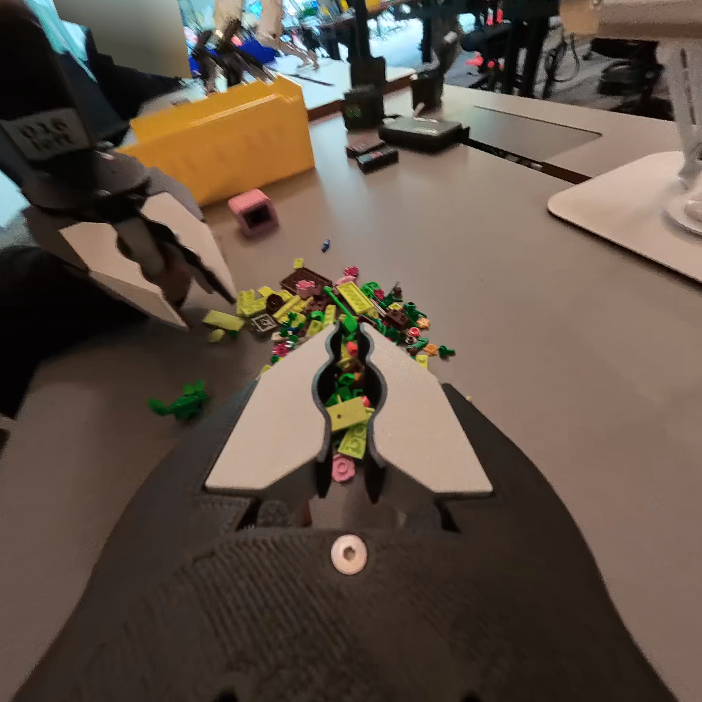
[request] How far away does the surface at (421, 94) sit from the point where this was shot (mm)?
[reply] 549 mm.
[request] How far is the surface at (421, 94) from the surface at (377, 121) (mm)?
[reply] 91 mm.
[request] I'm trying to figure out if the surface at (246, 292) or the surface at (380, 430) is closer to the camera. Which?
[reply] The surface at (380, 430).
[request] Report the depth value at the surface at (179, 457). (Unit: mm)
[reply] 70 mm.
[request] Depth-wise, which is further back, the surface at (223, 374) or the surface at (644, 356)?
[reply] The surface at (223, 374).
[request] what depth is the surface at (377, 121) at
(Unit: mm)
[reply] 559 mm.
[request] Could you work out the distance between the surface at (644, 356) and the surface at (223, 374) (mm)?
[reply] 291 mm.
